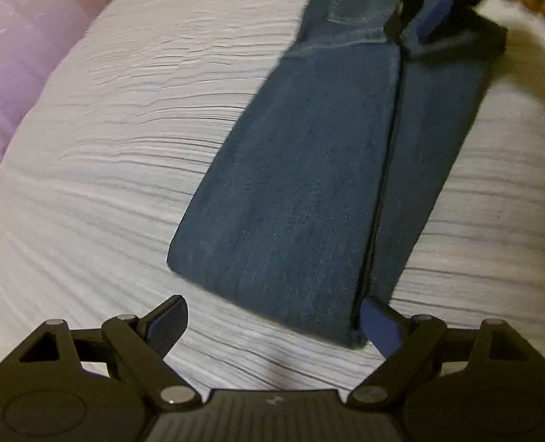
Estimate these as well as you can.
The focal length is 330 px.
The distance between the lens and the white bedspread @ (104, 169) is 16.8 in.
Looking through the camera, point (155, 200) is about 13.6 in away.
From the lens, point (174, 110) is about 16.0 in away.
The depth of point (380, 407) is 2.3 in.
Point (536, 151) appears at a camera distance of 7.5 in.
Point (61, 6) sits 44.3 in from the camera.
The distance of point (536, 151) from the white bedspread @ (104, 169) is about 20.0 in.
